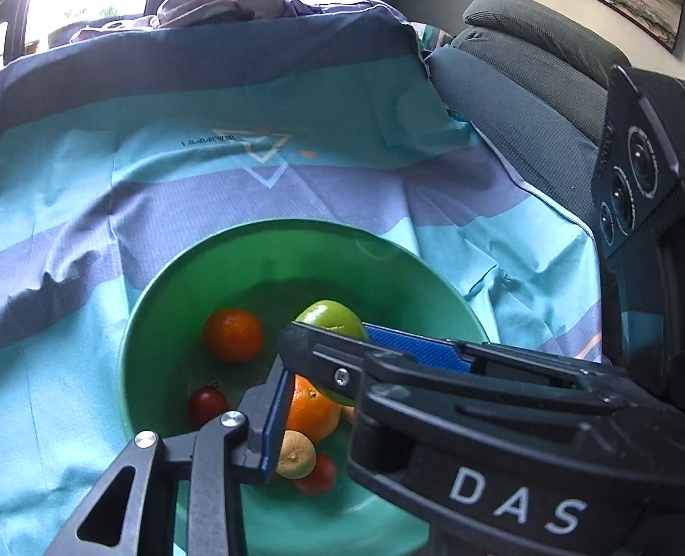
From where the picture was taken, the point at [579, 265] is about 37.3 cm away.
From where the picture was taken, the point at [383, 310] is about 23.6 cm away.
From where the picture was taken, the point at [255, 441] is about 7.0 cm away.
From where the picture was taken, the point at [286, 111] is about 48.1 cm away.
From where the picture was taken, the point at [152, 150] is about 33.8 cm away.
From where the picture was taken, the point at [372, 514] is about 13.3 cm away.
